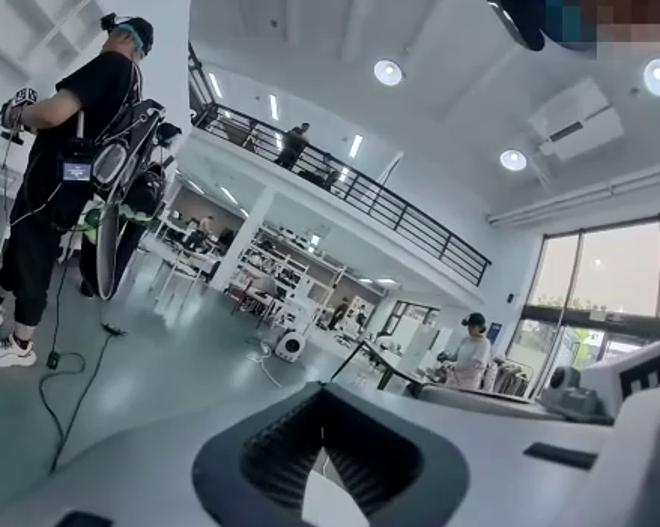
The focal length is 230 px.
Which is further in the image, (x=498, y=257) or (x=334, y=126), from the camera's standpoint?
(x=334, y=126)

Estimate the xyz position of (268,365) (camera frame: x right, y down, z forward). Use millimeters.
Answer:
(-750, 1254, 2571)

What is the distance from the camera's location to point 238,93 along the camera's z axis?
7005mm

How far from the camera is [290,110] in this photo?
6766 mm

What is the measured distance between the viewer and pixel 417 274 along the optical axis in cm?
515.2

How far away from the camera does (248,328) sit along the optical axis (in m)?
3.559

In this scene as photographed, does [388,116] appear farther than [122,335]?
Yes

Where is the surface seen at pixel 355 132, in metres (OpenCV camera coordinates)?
(0.793, -3.983, 6.360)

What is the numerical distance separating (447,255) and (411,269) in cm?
119.9

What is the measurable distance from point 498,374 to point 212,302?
5.396 meters

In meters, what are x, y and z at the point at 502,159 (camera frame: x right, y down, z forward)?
(3.709, -2.237, 3.988)

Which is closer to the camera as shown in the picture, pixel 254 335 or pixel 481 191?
pixel 254 335

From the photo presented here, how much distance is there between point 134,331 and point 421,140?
22.319 ft

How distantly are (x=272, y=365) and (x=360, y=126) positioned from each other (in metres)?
5.930

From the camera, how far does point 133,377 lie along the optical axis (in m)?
1.096

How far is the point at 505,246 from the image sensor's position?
518.1 centimetres

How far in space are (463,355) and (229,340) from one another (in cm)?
305.4

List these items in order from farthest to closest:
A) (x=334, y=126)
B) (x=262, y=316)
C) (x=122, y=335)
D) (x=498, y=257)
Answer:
1. (x=334, y=126)
2. (x=498, y=257)
3. (x=262, y=316)
4. (x=122, y=335)

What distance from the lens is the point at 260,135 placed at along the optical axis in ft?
17.893

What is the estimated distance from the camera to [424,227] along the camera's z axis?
5.450 metres

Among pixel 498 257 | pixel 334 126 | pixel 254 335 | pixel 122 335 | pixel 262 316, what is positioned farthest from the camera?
pixel 334 126

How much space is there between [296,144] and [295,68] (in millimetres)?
2667

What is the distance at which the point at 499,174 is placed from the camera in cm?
519.4
